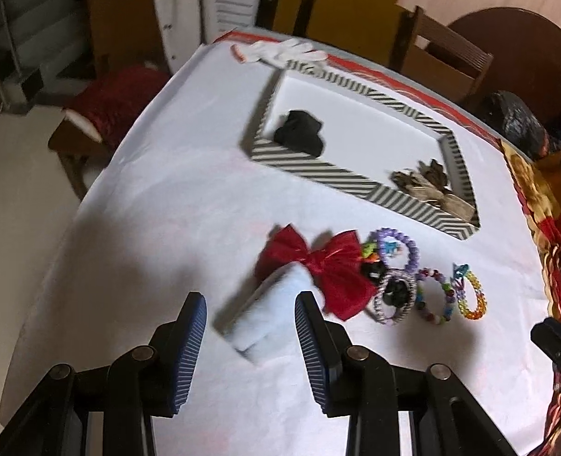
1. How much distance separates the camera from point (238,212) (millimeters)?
288
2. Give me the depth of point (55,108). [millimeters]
1224
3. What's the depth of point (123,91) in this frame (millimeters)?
799
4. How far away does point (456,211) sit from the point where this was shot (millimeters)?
343
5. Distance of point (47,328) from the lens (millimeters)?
180
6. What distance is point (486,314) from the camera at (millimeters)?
309
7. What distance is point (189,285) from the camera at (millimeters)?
240
